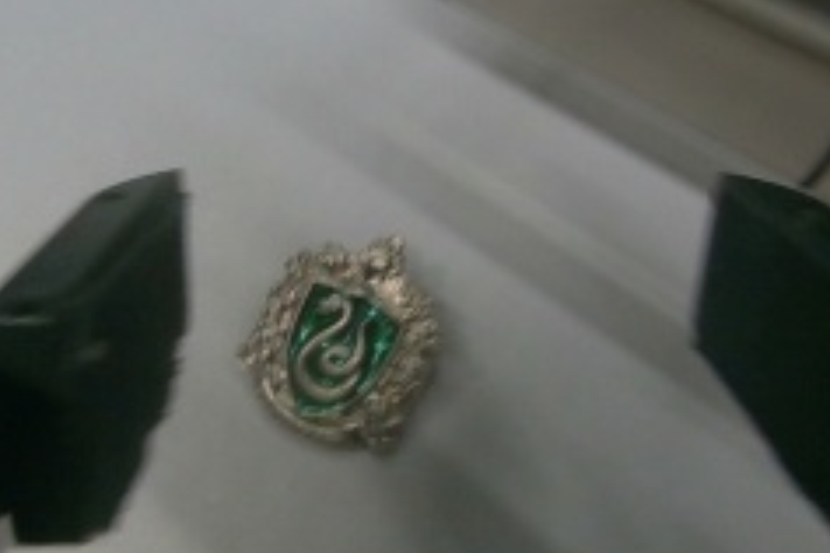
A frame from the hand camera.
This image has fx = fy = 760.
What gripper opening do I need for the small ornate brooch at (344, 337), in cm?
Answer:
3.3 centimeters
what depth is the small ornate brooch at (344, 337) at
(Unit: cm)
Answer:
13.9 centimeters
